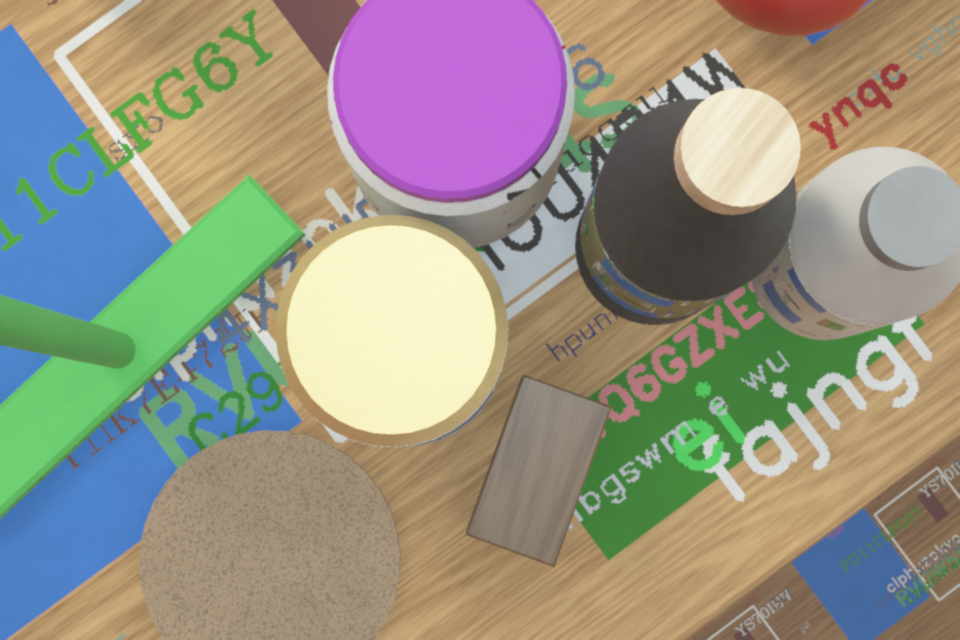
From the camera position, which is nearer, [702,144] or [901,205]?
[702,144]

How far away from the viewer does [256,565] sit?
26.70 inches

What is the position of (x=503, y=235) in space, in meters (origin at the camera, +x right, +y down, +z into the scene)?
(0.009, -0.031, 0.675)

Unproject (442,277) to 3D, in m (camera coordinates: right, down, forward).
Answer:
(-0.012, -0.013, 0.579)

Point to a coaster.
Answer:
[269,544]

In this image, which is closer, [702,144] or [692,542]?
[702,144]

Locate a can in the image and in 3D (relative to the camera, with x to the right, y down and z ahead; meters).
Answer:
(392, 331), at (-0.028, 0.004, 0.578)

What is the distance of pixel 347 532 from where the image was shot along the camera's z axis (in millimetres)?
679

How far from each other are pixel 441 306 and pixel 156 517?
167 mm

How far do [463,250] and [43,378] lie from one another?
0.187 meters

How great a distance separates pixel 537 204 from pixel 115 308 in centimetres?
16.1

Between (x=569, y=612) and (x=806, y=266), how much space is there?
0.571 ft

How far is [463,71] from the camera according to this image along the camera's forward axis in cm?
56.5

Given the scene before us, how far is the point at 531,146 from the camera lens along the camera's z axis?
564 mm

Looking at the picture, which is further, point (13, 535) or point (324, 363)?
point (13, 535)

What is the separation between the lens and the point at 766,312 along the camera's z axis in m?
0.688

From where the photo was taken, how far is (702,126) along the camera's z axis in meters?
0.460

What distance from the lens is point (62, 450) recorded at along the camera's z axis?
0.674 m

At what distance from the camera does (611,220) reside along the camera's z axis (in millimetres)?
545
